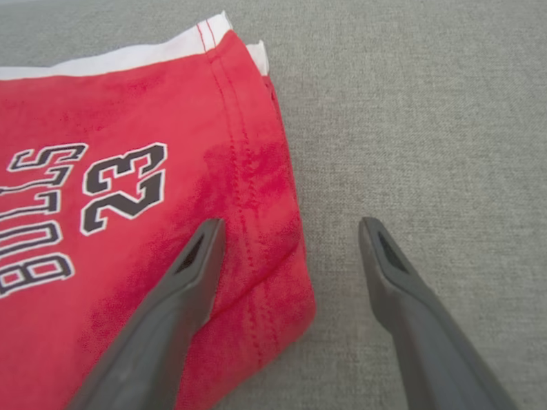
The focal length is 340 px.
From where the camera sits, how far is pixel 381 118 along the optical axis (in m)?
0.127

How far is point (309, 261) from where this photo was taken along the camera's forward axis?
106mm

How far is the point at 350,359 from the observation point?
0.093 metres

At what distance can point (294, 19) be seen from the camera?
0.545 ft

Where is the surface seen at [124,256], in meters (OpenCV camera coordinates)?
(-0.043, 0.015, 0.101)

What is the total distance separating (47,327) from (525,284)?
0.135 m

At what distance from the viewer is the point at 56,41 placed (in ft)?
0.595

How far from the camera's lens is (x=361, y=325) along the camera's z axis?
96mm

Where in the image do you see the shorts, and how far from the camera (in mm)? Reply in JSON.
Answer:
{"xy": [68, 221], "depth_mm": 109}

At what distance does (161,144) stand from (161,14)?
0.108 metres

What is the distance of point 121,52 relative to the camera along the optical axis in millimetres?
152

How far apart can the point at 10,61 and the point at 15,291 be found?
0.138 meters

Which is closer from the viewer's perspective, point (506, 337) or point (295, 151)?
point (506, 337)

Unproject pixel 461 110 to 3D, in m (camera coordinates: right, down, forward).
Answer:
(0.073, -0.037, 0.125)

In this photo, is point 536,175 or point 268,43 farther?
point 268,43

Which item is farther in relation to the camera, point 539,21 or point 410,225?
point 539,21

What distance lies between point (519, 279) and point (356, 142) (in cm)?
6.9

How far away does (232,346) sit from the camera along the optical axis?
9.3 centimetres
